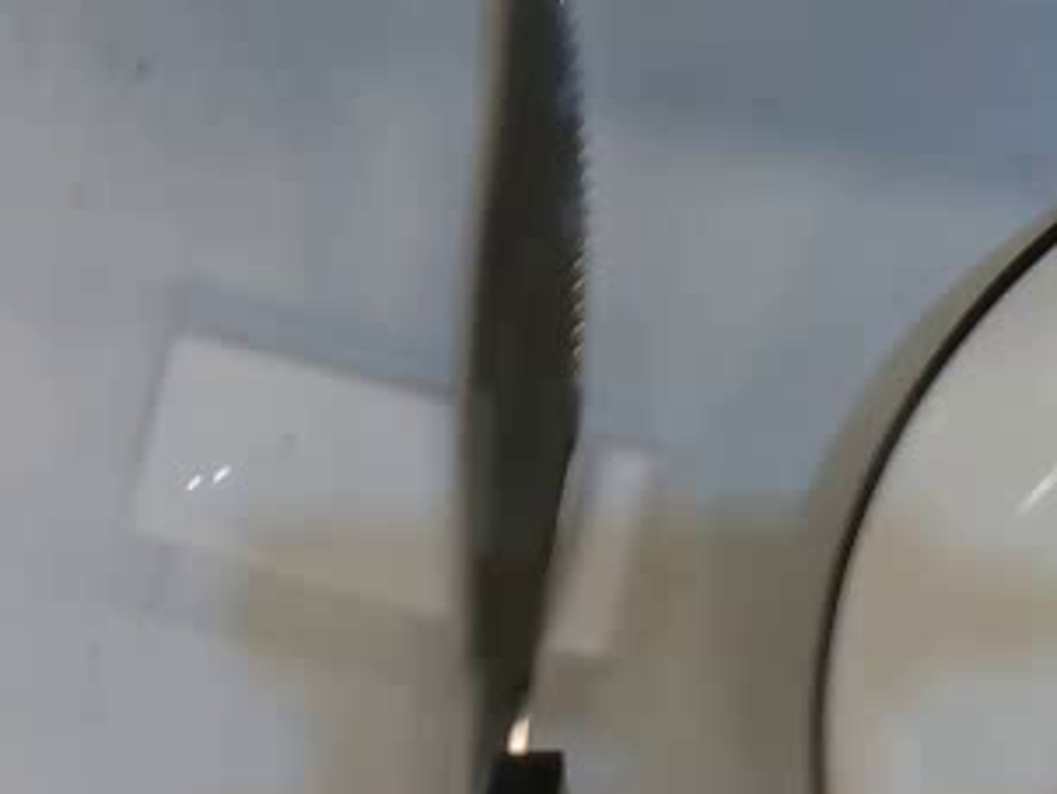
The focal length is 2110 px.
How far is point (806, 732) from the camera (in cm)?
30.8
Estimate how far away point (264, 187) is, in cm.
32.2
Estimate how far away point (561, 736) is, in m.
0.313
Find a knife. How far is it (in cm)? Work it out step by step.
Pixel: (526, 295)
Edge pixels: (469, 329), (577, 333)
Size in the image = √((577 − 469)² + (333 − 329)²) = 108 px
Physical size ≈ 1.6 cm
Depth = focal length × physical size / size in the image = 2110 × 1.6 / 108 = 31.3 cm
